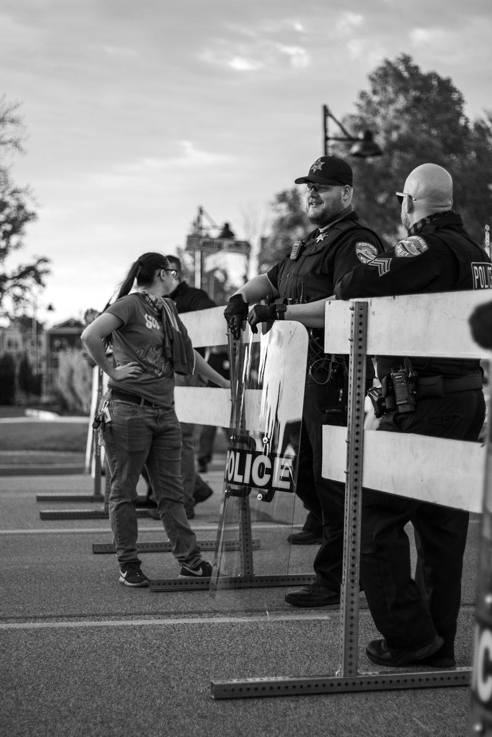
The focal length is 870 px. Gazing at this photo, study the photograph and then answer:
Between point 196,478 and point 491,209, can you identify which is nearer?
point 196,478

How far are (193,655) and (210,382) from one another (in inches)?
173

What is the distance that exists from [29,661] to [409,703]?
1.53 meters

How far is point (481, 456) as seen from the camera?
2.87 m

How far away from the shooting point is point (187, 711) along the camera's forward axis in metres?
3.05

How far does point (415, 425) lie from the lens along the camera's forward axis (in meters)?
3.60

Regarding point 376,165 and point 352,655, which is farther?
point 376,165

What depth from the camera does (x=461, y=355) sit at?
2936 mm

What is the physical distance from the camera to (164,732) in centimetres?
288

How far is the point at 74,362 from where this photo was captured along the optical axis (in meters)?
38.8

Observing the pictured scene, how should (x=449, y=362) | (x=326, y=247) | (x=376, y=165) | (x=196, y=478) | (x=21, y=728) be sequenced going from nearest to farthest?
(x=21, y=728)
(x=449, y=362)
(x=326, y=247)
(x=196, y=478)
(x=376, y=165)

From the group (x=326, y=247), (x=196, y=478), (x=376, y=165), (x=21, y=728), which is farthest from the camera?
(x=376, y=165)

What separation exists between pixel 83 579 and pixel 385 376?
2.44 meters

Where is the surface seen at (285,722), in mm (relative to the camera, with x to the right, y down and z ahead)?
(135, 1220, 2980)

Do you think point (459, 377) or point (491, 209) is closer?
point (459, 377)

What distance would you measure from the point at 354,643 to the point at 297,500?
2.93m

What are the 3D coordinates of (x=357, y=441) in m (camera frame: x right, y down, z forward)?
(0.44, 0.29, 3.39)

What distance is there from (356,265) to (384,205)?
1372 inches

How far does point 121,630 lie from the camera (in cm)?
404

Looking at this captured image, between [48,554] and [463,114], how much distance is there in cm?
4001

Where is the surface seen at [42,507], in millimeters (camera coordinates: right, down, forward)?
(-1915, 1310, 8133)

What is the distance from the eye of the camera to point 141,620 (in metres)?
4.23

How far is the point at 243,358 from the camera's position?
426 cm
